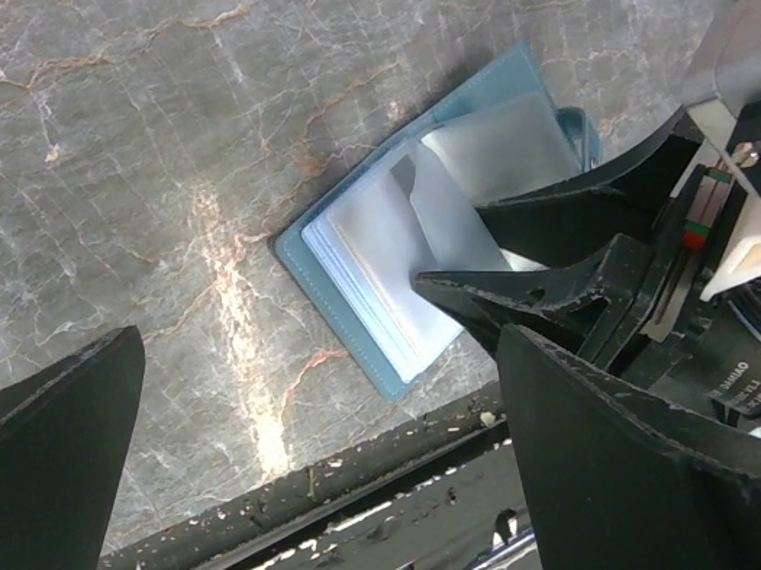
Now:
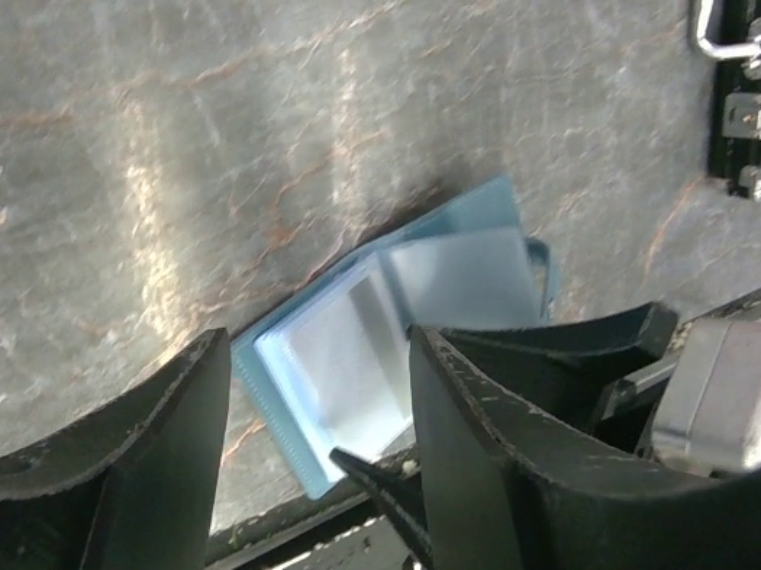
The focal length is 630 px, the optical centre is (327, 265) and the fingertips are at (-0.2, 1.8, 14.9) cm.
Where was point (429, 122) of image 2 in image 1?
[445, 52]
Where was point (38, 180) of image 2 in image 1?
[83, 118]
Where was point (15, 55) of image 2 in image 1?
[54, 9]
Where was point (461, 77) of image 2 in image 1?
[469, 7]
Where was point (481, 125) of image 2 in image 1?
[498, 53]
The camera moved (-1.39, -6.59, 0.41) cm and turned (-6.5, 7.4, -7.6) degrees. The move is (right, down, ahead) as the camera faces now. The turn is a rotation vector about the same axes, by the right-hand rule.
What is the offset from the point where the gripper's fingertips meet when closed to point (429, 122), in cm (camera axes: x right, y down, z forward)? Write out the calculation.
In image 1: (445, 52)
Lens distortion: small
Corrected for the turn = (445, 52) rotated by (6.5, -7.4, 7.6) degrees = (398, -13)
Shift in y = -13 - 122 = -135 px
Pixels from centre = -13 - 265 = -278 px
Depth = (focal length * move down - pixels from centre * move ahead) / shift = (630 * (-6.59) - (-278) * 0.41) / (-135) = (-4151.7 - (-113.98)) / (-135) = -4037.72 / (-135) = 29.9 cm
Right of the camera = (x - centre x) * depth / focal length = (429 - 327) * 29.9 / 630 = 4.8 cm
Down from the camera = (y - centre y) * depth / focal length = (122 - 265) * 29.9 / 630 = -6.8 cm
Offset = (right, down, depth) - fingertips = (4.8, -6.8, 29.9) - (-0.2, 1.8, 14.9) = (5.0, -8.6, 15.0) cm
If I closed now, would that point be between the fingertips? no
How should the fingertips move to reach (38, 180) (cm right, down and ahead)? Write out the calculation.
In image 1: (83, 118)
Lens distortion: small
Corrected for the turn = (83, 118) rotated by (6.5, -7.4, 7.6) degrees = (2, -12)
Shift in y = -12 - 180 = -192 px
Pixels from centre = -12 - 265 = -277 px
Depth = (focal length * move down - pixels from centre * move ahead) / shift = (630 * (-6.59) - (-277) * 0.41) / (-192) = (-4151.7 - (-113.57)) / (-192) = -4038.13 / (-192) = 21.0 cm
Right of the camera = (x - centre x) * depth / focal length = (38 - 327) * 21.0 / 630 = -9.6 cm
Down from the camera = (y - centre y) * depth / focal length = (180 - 265) * 21.0 / 630 = -2.8 cm
Offset = (right, down, depth) - fingertips = (-9.6, -2.8, 21.0) - (-0.2, 1.8, 14.9) = (-9.4, -4.6, 6.1) cm
If I closed now, would that point be between the fingertips? no
